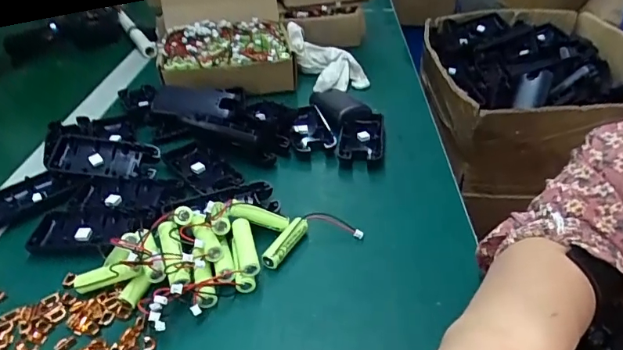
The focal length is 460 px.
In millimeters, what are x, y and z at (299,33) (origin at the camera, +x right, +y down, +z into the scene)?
(-17, -198, 646)

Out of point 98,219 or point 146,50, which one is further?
point 146,50

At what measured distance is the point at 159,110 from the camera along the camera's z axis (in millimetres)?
540

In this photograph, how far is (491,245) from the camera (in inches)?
12.81

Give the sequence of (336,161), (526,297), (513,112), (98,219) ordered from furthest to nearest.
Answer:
(513,112) → (336,161) → (98,219) → (526,297)

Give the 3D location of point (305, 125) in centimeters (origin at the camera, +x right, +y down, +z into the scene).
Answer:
(-0.7, -5.6, 52.0)

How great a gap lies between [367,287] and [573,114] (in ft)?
1.097

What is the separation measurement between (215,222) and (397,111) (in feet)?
0.832

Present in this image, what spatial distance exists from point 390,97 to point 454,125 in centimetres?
10.5

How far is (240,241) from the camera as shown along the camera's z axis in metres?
0.354

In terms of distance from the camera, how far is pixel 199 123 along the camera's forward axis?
48.2 cm

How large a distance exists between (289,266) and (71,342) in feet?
0.514

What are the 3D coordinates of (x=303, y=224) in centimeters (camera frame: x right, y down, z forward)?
(-0.7, 4.1, 38.3)

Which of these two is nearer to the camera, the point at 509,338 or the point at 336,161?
the point at 509,338

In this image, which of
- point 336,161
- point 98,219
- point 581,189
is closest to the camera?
point 581,189

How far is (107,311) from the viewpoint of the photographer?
329mm

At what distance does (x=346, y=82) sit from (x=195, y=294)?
1.163 feet

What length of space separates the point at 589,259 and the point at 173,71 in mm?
495

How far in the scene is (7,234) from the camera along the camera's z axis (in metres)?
0.405

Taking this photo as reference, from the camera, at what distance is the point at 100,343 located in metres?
0.306

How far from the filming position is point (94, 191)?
444mm

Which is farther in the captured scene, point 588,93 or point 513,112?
point 588,93

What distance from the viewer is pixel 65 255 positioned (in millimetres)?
378
